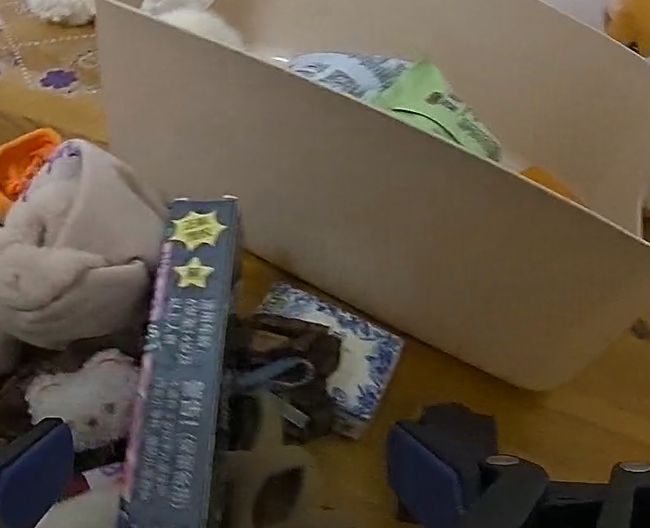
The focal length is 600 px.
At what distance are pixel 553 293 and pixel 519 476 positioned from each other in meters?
0.154

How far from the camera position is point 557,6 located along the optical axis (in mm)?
433

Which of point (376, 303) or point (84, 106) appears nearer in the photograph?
point (376, 303)

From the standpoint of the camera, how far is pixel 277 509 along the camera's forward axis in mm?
187

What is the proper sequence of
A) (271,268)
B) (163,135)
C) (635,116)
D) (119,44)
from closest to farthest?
(119,44) → (163,135) → (271,268) → (635,116)

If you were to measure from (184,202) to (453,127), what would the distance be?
148 millimetres

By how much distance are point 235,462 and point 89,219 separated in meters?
0.090

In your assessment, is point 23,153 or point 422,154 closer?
point 422,154

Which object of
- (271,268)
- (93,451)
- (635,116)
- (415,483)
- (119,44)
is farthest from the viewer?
(635,116)

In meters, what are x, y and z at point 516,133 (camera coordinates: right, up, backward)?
(0.131, 0.088, -0.393)

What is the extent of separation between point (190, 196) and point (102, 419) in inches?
5.19

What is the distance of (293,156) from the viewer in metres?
0.239

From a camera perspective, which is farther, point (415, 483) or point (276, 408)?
point (276, 408)

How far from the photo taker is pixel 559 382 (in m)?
0.280

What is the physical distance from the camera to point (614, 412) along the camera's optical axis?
299 mm

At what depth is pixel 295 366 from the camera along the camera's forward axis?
214 millimetres

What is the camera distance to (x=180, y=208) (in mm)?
211

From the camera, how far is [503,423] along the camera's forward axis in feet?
0.915

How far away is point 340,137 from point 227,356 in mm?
90

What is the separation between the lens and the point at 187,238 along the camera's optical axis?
203mm

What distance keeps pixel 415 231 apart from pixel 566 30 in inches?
8.10

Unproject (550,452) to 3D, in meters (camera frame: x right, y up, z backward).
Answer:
(0.112, -0.089, -0.274)

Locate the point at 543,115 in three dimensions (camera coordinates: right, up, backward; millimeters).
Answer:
(145, 97, -377)
